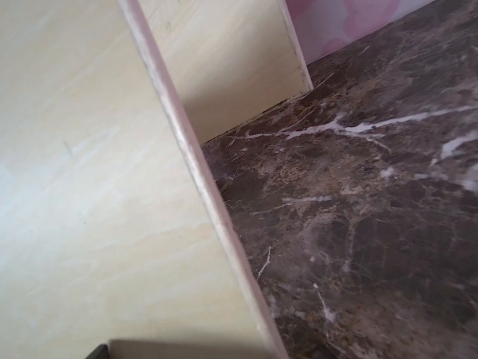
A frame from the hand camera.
1. Does the pale wooden board at pixel (61, 239) sit on the left-hand side of the gripper in this picture? (yes/no)
Yes.
2. Forward gap along the approach axis between gripper tips and the pale wooden board at pixel (61, 239)?
0.7 centimetres.
3. Looking at the wrist camera feed, what's the up/down separation between the pale wooden board at pixel (61, 239) and the gripper's pointing line?
3.9 centimetres up.
